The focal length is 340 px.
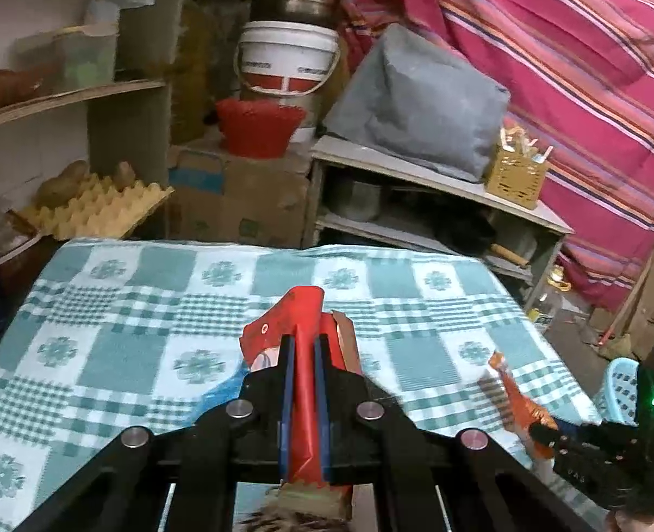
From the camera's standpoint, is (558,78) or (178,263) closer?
(178,263)

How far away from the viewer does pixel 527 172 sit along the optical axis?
0.76 m

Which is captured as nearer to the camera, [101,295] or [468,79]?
[101,295]

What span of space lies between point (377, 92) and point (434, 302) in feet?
2.17

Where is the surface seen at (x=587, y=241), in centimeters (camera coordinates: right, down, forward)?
(113.3, -10.2, 112.8)

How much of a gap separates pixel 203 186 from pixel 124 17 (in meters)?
0.48

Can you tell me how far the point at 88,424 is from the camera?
8.11 inches

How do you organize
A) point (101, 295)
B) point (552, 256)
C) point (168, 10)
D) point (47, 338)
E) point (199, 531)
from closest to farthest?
point (199, 531) → point (47, 338) → point (101, 295) → point (168, 10) → point (552, 256)

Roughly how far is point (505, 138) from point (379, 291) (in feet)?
2.17

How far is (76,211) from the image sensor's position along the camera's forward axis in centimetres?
55.0

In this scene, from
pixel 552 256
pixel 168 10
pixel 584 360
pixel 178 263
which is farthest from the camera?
pixel 584 360

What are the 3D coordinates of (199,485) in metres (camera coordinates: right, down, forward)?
(-0.023, 0.041, 0.049)

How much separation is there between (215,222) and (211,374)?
55.6 centimetres

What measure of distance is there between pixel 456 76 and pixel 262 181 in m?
0.57

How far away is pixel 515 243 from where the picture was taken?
913 millimetres

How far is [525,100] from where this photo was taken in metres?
0.90

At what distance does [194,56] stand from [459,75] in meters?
0.70

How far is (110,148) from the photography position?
68.3 centimetres

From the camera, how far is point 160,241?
0.43 metres

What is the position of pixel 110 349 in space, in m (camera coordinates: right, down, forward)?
(-0.214, 0.085, 0.278)

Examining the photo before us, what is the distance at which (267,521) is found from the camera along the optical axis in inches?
5.71

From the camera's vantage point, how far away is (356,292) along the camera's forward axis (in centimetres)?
44.4

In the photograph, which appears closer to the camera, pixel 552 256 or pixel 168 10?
pixel 168 10
